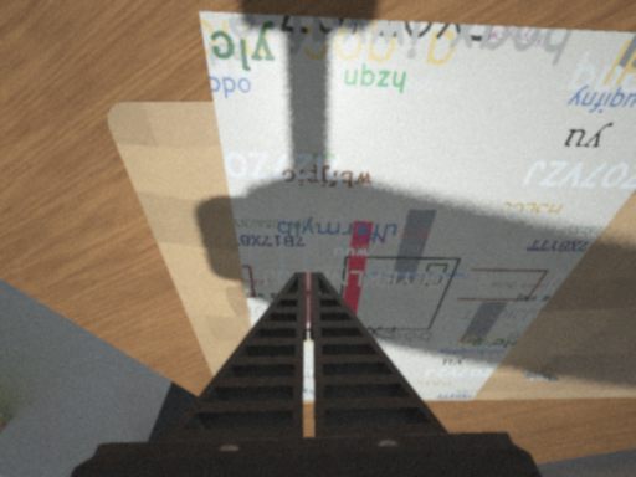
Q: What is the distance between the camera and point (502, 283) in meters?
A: Around 0.183 m
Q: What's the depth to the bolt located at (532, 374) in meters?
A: Around 0.243 m
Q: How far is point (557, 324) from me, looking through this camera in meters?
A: Around 0.211 m
